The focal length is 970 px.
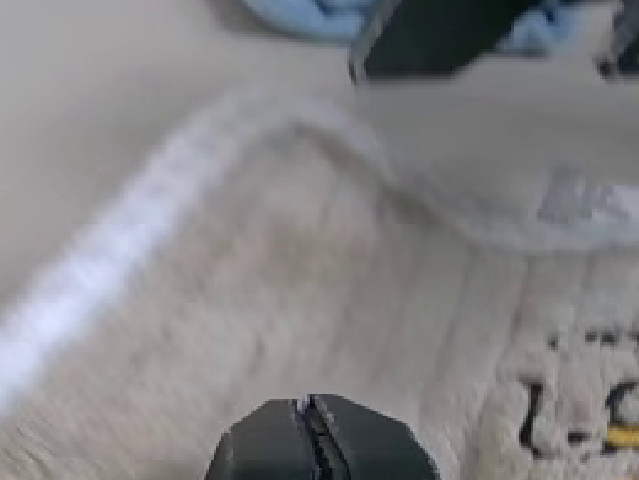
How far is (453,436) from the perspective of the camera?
14.5cm

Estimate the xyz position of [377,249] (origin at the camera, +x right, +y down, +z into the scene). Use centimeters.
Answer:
(1.2, 0.3, 20.6)

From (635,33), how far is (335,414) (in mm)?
114

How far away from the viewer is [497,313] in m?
0.179

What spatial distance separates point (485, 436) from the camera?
14.4 cm

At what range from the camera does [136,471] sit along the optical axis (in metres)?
0.125

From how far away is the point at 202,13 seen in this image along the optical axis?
0.433 metres

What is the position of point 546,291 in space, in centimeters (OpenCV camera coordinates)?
(4.2, 1.0, 18.4)

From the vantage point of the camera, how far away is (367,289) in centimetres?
19.2

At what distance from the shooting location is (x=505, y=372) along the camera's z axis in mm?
160

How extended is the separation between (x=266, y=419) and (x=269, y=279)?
101 mm

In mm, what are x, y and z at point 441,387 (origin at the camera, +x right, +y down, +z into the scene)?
(20, 24, 159)

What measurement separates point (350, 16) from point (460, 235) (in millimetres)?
231

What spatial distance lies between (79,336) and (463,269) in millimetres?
81

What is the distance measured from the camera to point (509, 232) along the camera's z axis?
0.210m

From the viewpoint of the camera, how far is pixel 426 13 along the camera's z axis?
0.716 ft

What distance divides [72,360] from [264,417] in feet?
0.228
